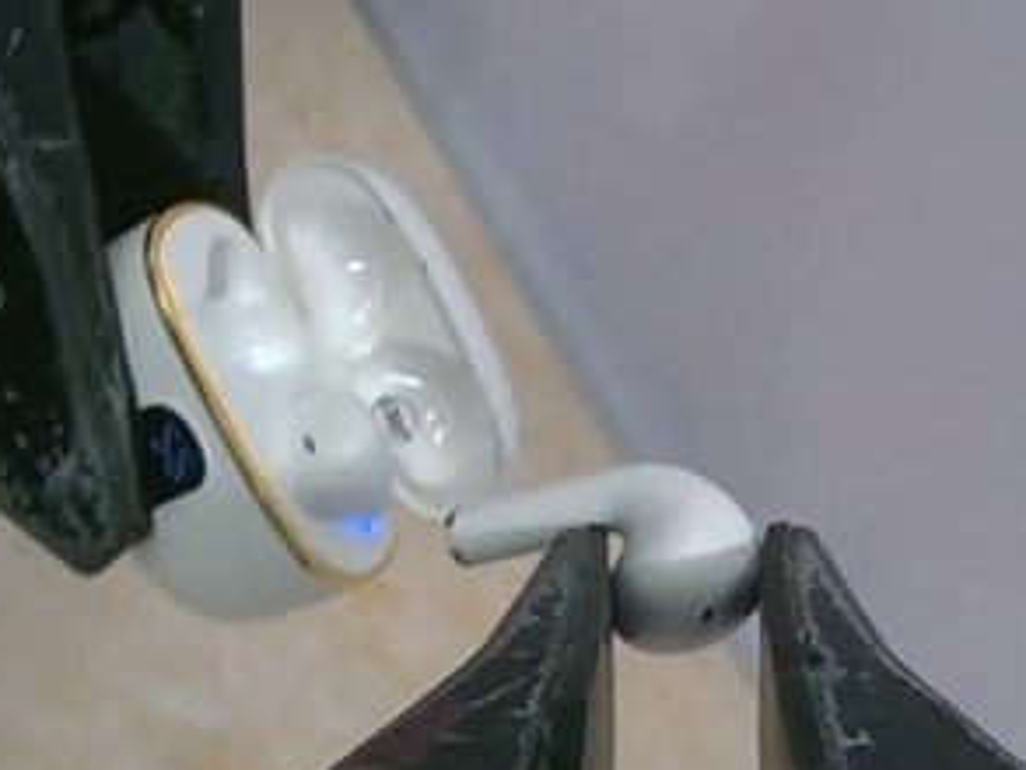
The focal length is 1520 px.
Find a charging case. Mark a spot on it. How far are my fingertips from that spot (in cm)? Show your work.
Where the fingertips would meet: at (695, 556), depth ≈ 14.9 cm
Charging case: at (295, 302), depth ≈ 19.3 cm
Ahead = object depth − fingertip depth = 19.3 − 14.9 = 4.4 cm
Right of the fingertips ≈ -5.2 cm
Down from the fingertips ≈ -2.6 cm
Distance = √(ahead² + right² + down²) = √(4.4² + (-5.2)² + (-2.6)²) = 7.3 cm
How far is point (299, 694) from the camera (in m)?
0.553
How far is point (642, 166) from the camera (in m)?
0.720
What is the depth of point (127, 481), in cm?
18.6
